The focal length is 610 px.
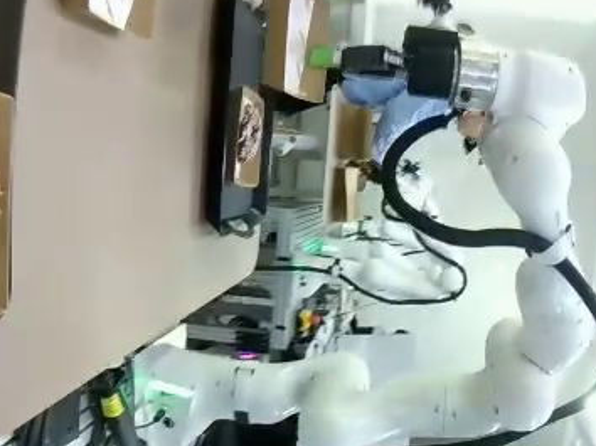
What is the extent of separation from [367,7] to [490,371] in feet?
11.532

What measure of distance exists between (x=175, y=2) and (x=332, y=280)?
227.6 cm

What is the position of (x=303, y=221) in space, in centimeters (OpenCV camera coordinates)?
(2.6, -0.9, 270.9)

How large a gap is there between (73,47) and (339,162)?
201.7 cm

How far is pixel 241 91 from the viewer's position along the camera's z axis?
2.987ft

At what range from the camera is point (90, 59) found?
541 millimetres

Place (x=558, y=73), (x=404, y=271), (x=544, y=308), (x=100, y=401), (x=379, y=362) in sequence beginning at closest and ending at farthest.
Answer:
(x=558, y=73) → (x=544, y=308) → (x=100, y=401) → (x=379, y=362) → (x=404, y=271)

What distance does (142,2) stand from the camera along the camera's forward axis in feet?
1.906

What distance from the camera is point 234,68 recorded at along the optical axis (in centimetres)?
95.3

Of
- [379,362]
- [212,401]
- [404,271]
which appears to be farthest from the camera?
[404,271]

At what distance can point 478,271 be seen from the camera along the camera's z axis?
401.7 centimetres

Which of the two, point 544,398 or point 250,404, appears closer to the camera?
point 544,398

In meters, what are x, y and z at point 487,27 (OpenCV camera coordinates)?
(1.368, -1.438, 4.161)

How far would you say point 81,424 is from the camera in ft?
2.677

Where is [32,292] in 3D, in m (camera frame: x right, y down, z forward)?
(-0.217, 0.053, 0.465)

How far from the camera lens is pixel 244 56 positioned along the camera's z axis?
3.273 ft

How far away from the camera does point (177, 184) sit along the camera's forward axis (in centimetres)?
79.4

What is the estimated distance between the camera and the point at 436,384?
3.202 feet

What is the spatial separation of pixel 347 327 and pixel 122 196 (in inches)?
107.15

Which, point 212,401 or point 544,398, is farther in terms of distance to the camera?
point 212,401

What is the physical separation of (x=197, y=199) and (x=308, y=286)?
1825mm

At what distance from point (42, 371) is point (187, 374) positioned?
58.5 cm

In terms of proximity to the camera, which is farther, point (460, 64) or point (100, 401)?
point (100, 401)
